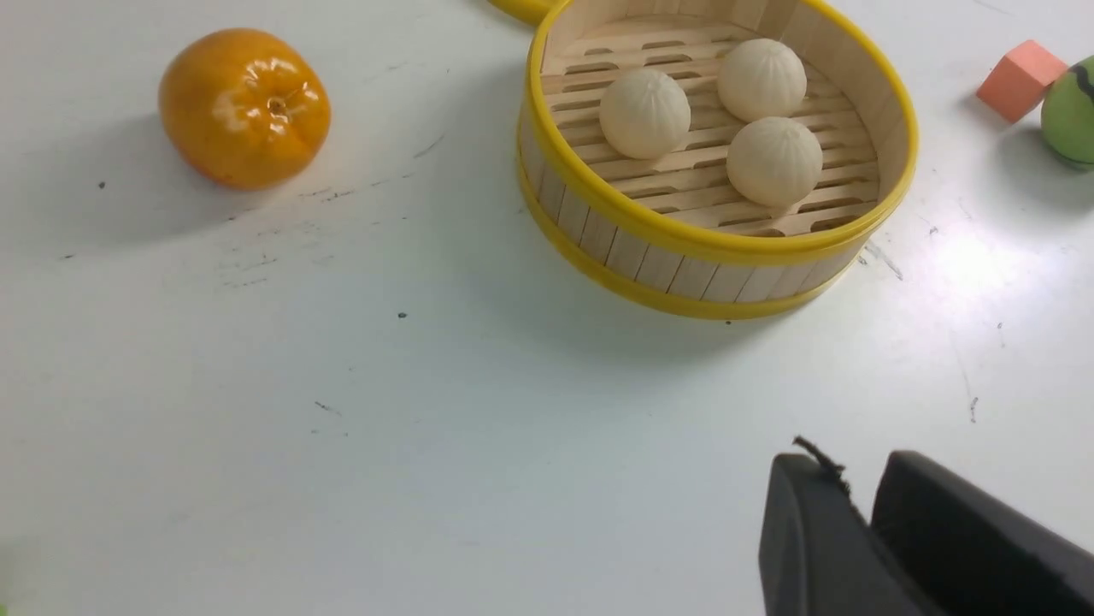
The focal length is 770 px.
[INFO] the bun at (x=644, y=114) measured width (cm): 4.8
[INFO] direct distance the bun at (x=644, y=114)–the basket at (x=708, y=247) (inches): 3.5
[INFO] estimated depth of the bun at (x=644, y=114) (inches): 16.0
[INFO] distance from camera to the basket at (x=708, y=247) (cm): 36.3
